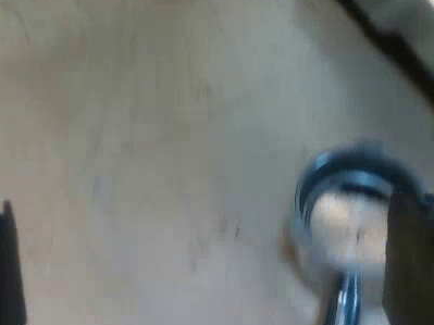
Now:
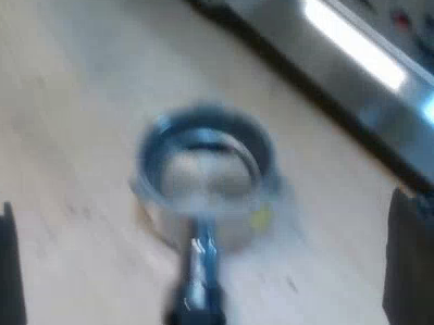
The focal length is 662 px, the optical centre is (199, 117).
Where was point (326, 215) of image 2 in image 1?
out of view
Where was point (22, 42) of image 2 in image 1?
[193, 46]
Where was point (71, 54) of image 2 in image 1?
[237, 65]
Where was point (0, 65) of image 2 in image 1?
[171, 66]
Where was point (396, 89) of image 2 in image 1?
out of view
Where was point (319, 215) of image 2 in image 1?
out of view
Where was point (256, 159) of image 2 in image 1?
hidden
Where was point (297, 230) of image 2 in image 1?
out of view
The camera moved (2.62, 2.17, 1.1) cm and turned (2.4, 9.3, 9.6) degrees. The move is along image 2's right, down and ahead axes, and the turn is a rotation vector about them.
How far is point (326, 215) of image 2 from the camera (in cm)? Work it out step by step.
Match in image 1: out of view, so can't triangulate
Depth by eye ~ 31.3 cm
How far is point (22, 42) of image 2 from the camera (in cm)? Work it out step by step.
Match in image 1: (193, 46)
Lens distortion: small
With the camera's turn undone = (193, 46) rotated by (-2.4, -9.3, -9.6) degrees = (75, 84)
Shift in x = 75 - 22 = 53 px
Pixels from centre = 75 - 199 = -124 px
Depth = (focal length * move right - pixels from centre * move ahead) / shift = (662 * 2.62 - (-124) * 1.1) / 53 = (1734.44 - (-136.4)) / 53 = 1870.84 / 53 = 35.3 cm
